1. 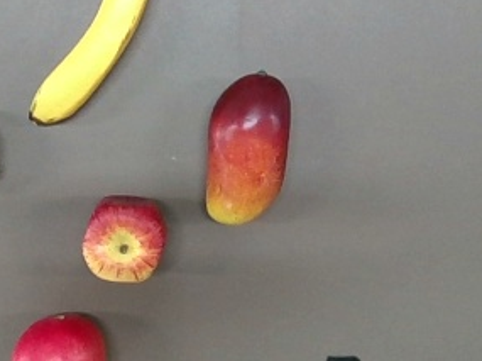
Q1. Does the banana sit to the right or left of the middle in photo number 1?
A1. Left.

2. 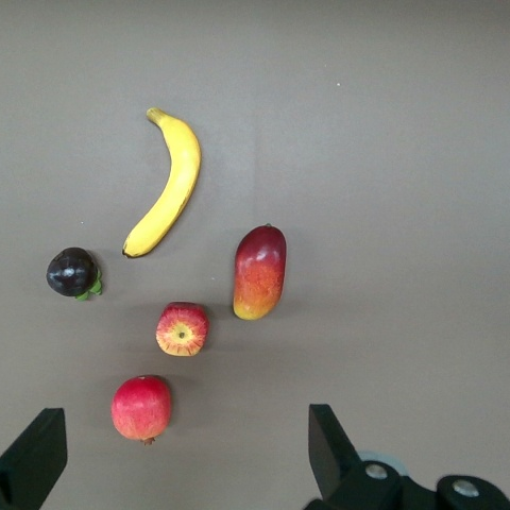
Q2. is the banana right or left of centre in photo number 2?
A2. Left.

